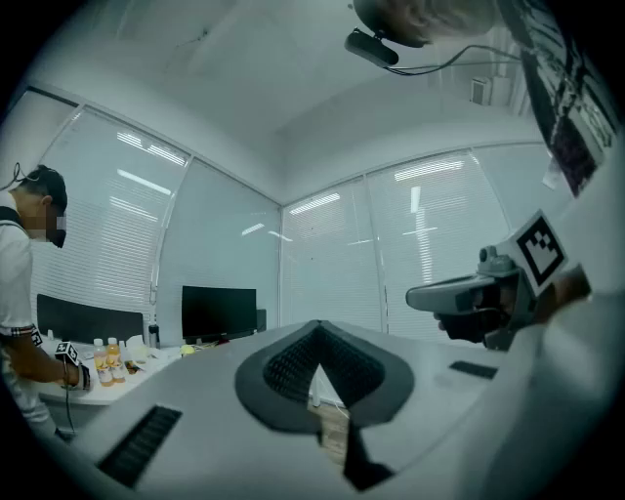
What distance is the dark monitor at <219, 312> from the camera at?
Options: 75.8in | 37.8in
37.8in
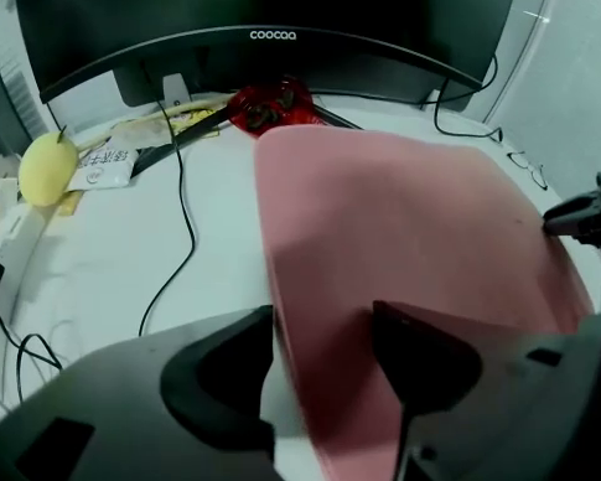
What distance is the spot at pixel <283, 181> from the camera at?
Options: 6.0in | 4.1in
6.0in
